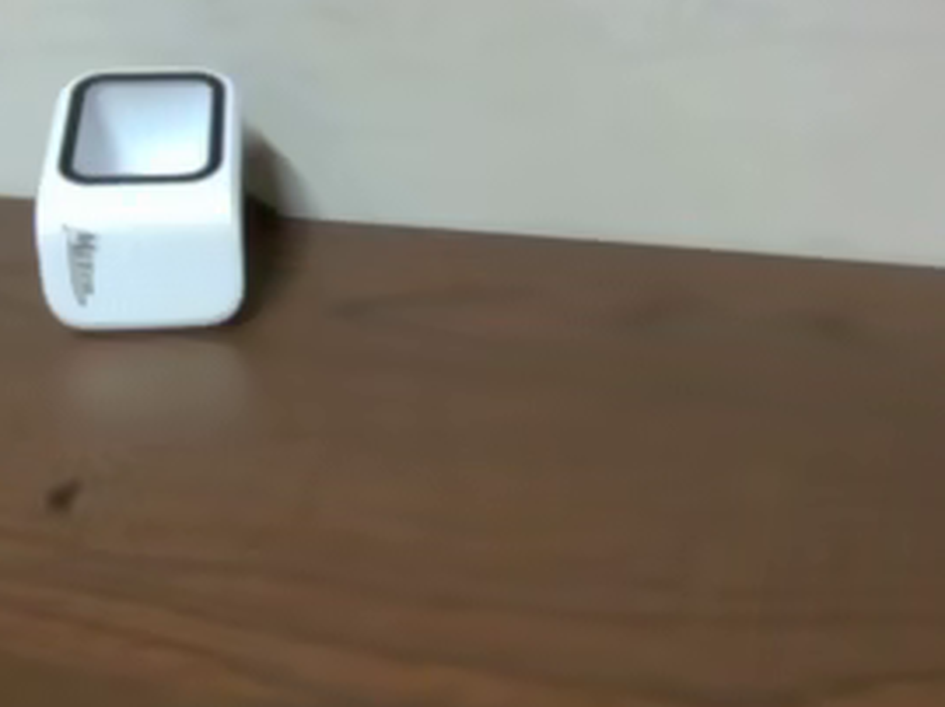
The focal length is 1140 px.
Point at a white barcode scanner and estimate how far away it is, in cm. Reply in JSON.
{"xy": [141, 190], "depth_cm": 49.0}
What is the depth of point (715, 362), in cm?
50.7
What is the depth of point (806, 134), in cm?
57.5
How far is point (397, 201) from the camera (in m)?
0.623
